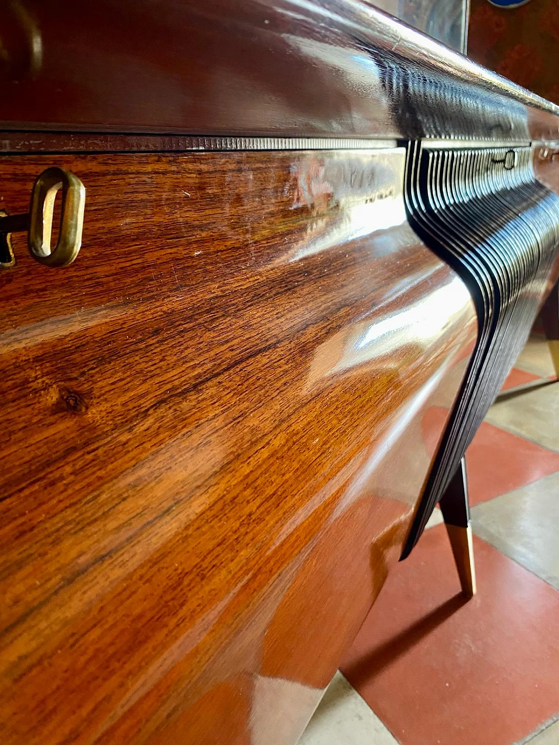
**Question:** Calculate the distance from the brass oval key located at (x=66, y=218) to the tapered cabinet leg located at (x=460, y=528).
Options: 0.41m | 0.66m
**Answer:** 0.66m

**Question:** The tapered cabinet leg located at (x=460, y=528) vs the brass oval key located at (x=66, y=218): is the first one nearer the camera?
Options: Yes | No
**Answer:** No

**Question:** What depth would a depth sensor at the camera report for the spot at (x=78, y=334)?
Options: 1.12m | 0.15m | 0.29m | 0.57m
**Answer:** 0.29m

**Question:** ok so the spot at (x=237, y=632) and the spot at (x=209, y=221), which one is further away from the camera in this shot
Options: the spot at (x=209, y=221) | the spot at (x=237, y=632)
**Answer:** the spot at (x=209, y=221)

